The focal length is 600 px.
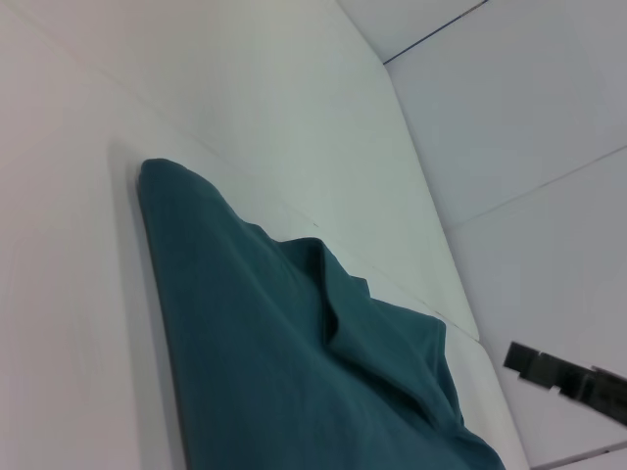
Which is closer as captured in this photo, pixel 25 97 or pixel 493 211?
pixel 25 97

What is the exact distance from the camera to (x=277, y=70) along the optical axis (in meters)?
0.61

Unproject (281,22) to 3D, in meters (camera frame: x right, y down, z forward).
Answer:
(-0.029, -0.250, 0.692)

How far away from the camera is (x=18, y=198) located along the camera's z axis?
25.1 centimetres

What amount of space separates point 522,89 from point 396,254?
1.484ft

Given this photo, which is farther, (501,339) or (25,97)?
(501,339)

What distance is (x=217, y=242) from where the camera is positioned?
308 mm

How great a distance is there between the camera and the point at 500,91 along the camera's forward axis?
39.00 inches

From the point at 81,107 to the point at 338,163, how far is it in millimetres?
367

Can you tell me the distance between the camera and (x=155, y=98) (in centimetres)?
38.1

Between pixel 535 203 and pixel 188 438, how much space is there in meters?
0.75

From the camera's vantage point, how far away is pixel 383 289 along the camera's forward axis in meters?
0.60

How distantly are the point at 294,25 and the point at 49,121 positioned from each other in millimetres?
496

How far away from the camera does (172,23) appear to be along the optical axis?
45.0 centimetres

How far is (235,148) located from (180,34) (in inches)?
3.74

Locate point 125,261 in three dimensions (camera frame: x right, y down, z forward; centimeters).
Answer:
(-8.8, 1.1, 29.0)

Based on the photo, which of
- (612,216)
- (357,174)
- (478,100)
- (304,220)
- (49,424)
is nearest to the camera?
(49,424)

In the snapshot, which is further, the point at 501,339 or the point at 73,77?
the point at 501,339

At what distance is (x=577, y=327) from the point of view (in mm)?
813

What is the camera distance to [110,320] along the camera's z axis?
265mm

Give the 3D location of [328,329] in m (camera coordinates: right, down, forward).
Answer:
(0.014, 0.060, 0.397)

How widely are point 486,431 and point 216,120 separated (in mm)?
482

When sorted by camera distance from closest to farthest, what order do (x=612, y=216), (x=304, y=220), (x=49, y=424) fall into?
1. (x=49, y=424)
2. (x=304, y=220)
3. (x=612, y=216)
